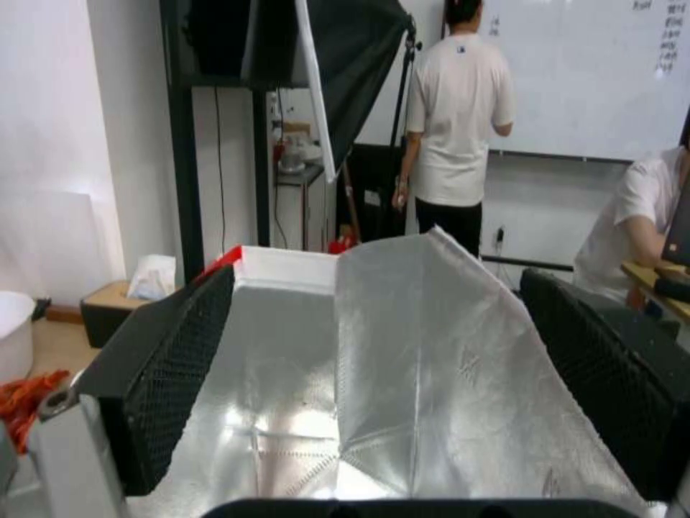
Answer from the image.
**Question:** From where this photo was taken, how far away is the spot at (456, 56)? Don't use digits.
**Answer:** Five feet

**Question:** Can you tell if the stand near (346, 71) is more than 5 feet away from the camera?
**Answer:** No

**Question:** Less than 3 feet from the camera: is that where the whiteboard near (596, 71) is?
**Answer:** No

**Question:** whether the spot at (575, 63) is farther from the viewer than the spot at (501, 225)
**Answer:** No

